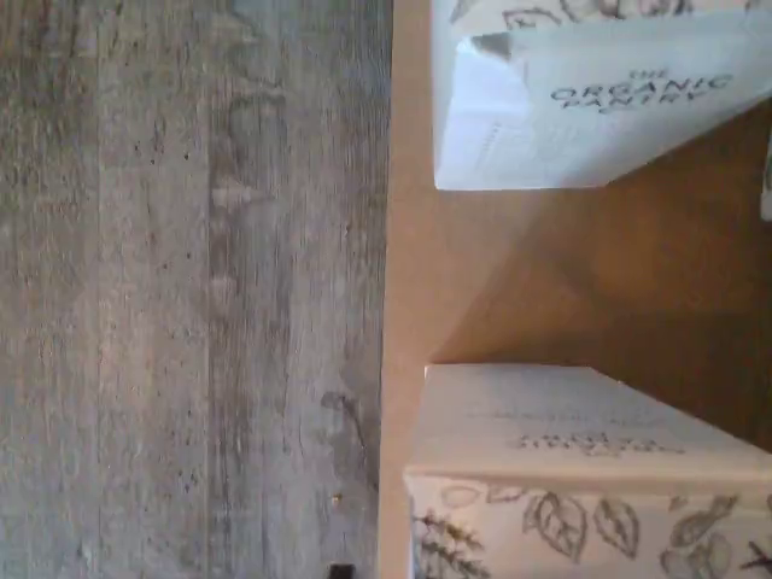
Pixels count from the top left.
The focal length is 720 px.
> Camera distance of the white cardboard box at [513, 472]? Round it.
11 centimeters
